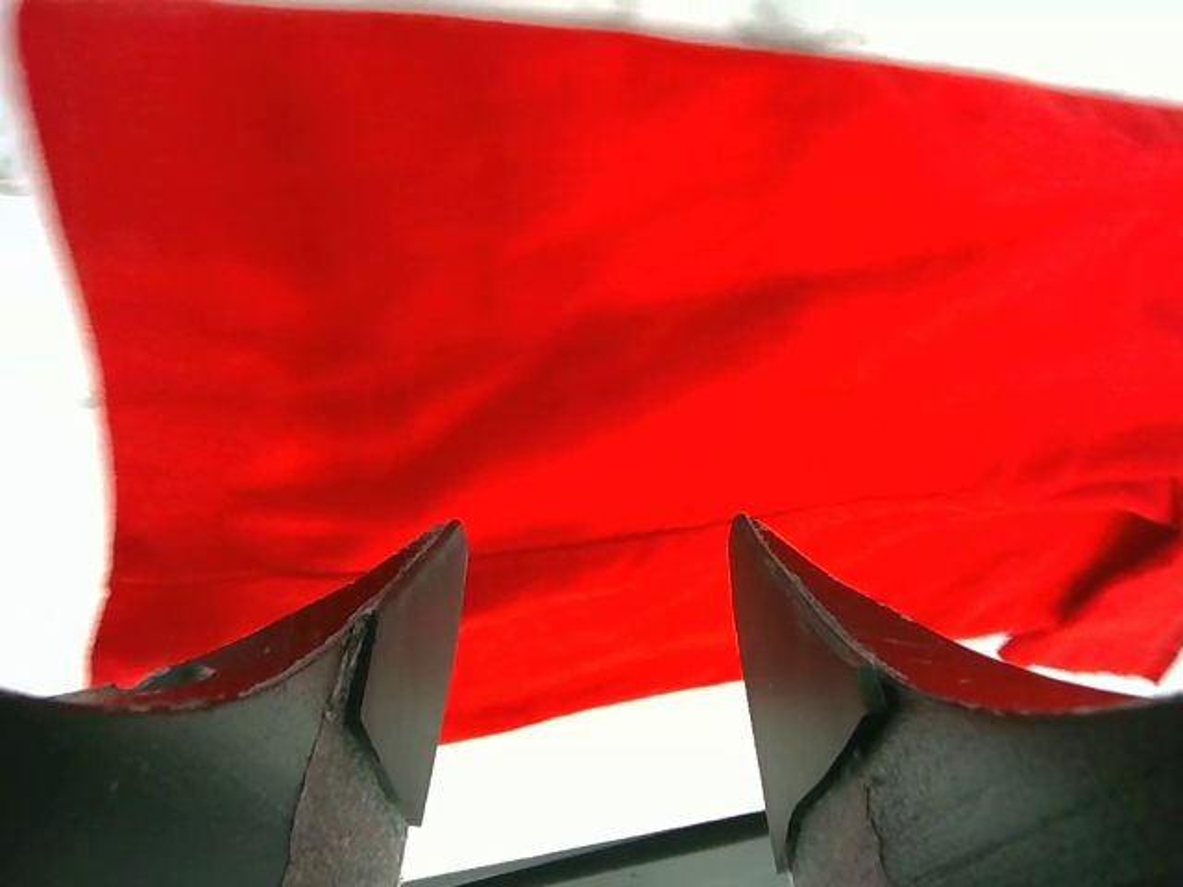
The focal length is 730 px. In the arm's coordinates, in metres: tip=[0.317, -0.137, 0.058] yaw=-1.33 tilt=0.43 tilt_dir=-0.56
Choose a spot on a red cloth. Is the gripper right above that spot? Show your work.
Red cloth: at (581, 294)
Spot straight below the gripper: (535, 417)
Error right in the picture ≈ 0.012 m
Error up in the picture ≈ 0.032 m
Picture right, in the arm's axes = (cos(yaw), sin(yaw)) = (cos(-1.33), sin(-1.33)) = (0.238, -0.971)
Picture up, in the arm's axes = (-sin(yaw), cos(yaw)) = (0.971, 0.238)
Move = error right × picture right + error up × picture up = 0.012 × (0.238, -0.971) + 0.032 × (0.971, 0.238) = (0.034, -0.004) m
Target = tip + move = (0.317, -0.137) + (0.034, -0.004) = (0.351, -0.141) m
Length of the move = √(0.034² + (-0.004)²) = 0.034 m
Lined up (within 0.02 m)? 0.034 ≥ 0.02, so no
